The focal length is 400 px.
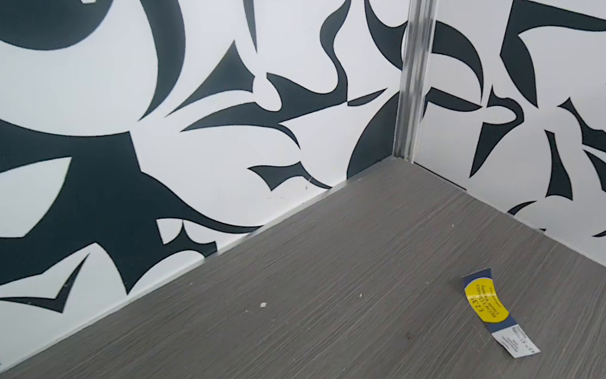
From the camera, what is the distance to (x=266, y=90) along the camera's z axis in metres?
0.547

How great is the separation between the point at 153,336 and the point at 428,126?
22.27 inches

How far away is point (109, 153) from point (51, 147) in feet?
0.163

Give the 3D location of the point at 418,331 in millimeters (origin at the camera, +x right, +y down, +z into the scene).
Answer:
(138, 157, 449)

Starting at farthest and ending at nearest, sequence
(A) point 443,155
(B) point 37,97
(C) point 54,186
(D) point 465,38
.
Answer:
(A) point 443,155 > (D) point 465,38 > (C) point 54,186 > (B) point 37,97

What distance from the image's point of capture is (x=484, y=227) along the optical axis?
1.958 ft

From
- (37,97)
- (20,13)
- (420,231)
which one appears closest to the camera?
(20,13)

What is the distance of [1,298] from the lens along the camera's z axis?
444 mm

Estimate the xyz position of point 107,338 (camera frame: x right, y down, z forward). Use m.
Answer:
(-0.203, 0.150, 0.462)

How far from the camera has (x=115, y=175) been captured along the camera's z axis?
467 millimetres

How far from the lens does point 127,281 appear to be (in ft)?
1.717

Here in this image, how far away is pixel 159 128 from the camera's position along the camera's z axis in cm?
47.8

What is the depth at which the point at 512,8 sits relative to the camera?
56.1cm

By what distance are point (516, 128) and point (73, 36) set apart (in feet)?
1.966

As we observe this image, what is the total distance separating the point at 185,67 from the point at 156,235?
0.638 ft

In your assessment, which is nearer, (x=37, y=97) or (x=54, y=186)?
(x=37, y=97)

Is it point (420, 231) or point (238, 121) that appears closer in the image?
point (238, 121)

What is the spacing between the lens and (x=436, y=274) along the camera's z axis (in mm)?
520

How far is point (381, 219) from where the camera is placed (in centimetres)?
62.0

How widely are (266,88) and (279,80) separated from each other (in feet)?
0.073

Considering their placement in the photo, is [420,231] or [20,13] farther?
[420,231]

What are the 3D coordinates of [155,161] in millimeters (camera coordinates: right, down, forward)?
(-163, -29, 489)

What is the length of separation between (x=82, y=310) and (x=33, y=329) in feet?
0.145
